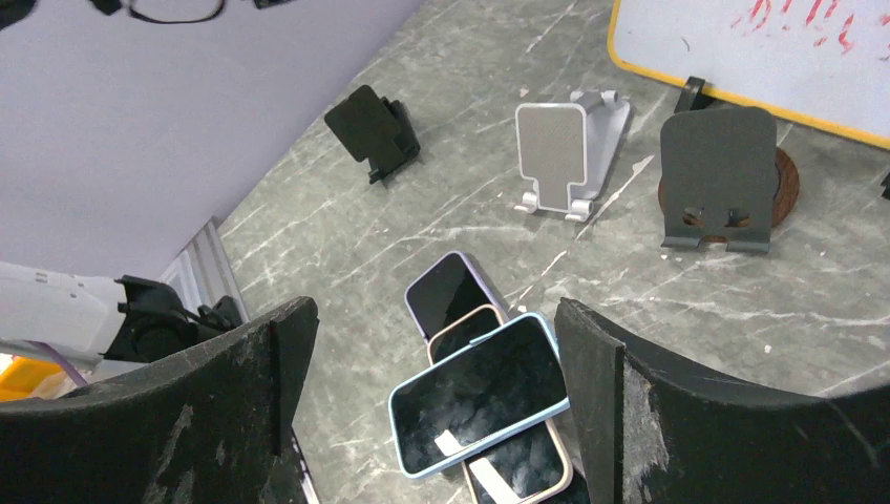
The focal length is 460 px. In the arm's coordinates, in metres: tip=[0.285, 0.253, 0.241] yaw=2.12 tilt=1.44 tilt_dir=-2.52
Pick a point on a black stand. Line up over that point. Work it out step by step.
Black stand: pixel (368, 123)
Going straight down, the gripper lands at: (603, 427)
Gap right in the image ≈ -0.197 m
Gap up in the image ≈ 0.339 m
Image right, in the arm's axes = (cos(yaw), sin(yaw)) = (cos(2.12), sin(2.12)) = (-0.522, 0.853)
Image up, in the arm's axes = (-sin(yaw), cos(yaw)) = (-0.853, -0.522)
Move = gap right × image right + gap up × image up = -0.197 × (-0.522, 0.853) + 0.339 × (-0.853, -0.522) = (-0.186, -0.345) m
Target = tip + move = (0.285, 0.253) + (-0.186, -0.345) = (0.099, -0.092) m
Length of the move = √((-0.186)² + (-0.345)²) = 0.392 m
Already lined up (within 0.02 m)? 0.392 ≥ 0.02, so no
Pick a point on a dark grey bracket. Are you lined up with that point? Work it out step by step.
Dark grey bracket: pixel (718, 142)
Going straight down, the gripper lands at: (603, 427)
Gap right in the image ≈ 0.117 m
Gap up in the image ≈ 0.156 m
Image right, in the arm's axes = (cos(yaw), sin(yaw)) = (cos(2.12), sin(2.12)) = (-0.522, 0.853)
Image up, in the arm's axes = (-sin(yaw), cos(yaw)) = (-0.853, -0.522)
Move = gap right × image right + gap up × image up = 0.117 × (-0.522, 0.853) + 0.156 × (-0.853, -0.522) = (-0.194, 0.018) m
Target = tip + move = (0.285, 0.253) + (-0.194, 0.018) = (0.091, 0.271) m
Length of the move = √((-0.194)² + 0.018²) = 0.195 m
Lined up (within 0.02 m)? 0.195 ≥ 0.02, so no
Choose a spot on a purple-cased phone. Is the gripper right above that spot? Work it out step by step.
Purple-cased phone: pixel (449, 291)
Going straight down, the gripper lands at: (603, 427)
Gap right in the image ≈ -0.118 m
Gap up in the image ≈ 0.129 m
Image right, in the arm's axes = (cos(yaw), sin(yaw)) = (cos(2.12), sin(2.12)) = (-0.522, 0.853)
Image up, in the arm's axes = (-sin(yaw), cos(yaw)) = (-0.853, -0.522)
Move = gap right × image right + gap up × image up = -0.118 × (-0.522, 0.853) + 0.129 × (-0.853, -0.522) = (-0.048, -0.168) m
Target = tip + move = (0.285, 0.253) + (-0.048, -0.168) = (0.237, 0.085) m
Length of the move = √((-0.048)² + (-0.168)²) = 0.175 m
Lined up (within 0.02 m)? 0.175 ≥ 0.02, so no
